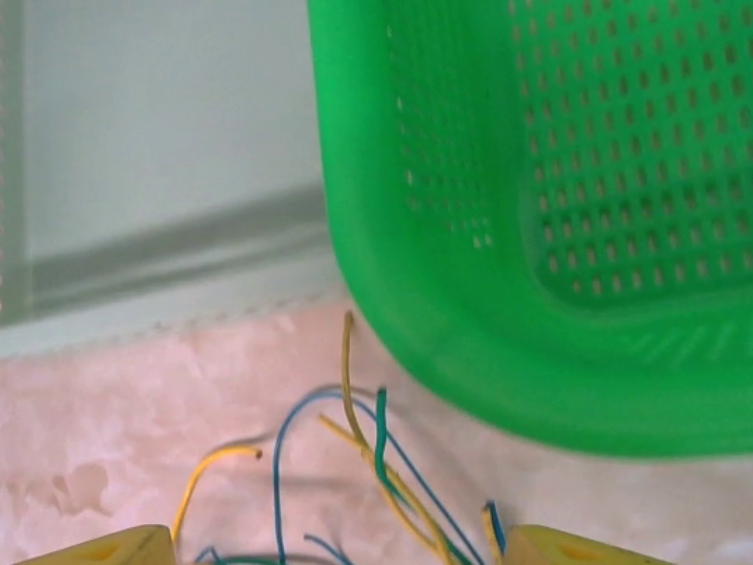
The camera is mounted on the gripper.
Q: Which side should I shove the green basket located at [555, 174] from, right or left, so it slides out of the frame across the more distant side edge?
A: Right.
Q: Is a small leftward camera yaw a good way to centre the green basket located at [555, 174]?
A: No.
